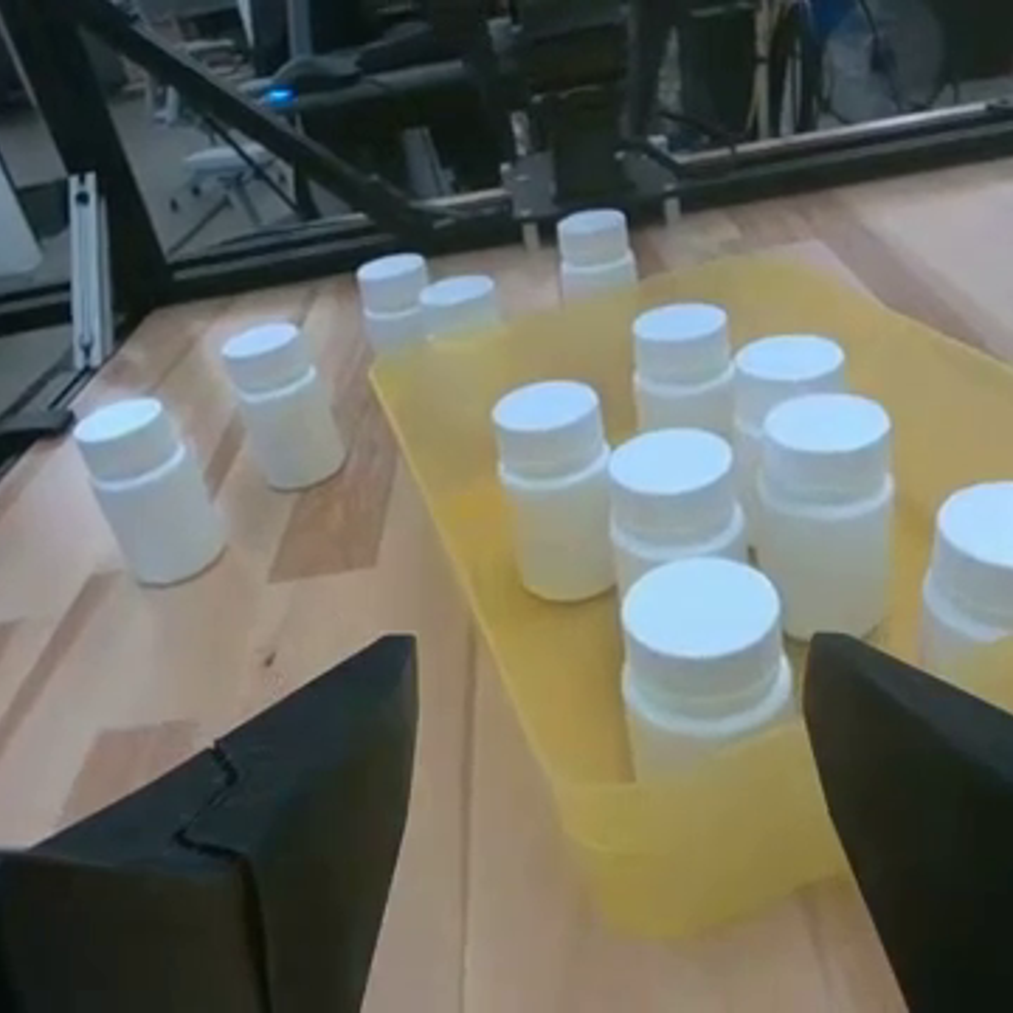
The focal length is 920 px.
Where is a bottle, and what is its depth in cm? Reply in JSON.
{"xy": [825, 465], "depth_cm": 25.5}
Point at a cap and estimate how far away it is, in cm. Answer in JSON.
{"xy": [682, 333], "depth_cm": 33.0}
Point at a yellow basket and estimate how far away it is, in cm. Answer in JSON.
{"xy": [702, 842], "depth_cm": 19.6}
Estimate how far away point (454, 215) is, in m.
0.721
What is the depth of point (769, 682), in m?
0.203
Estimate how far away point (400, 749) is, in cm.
9.4
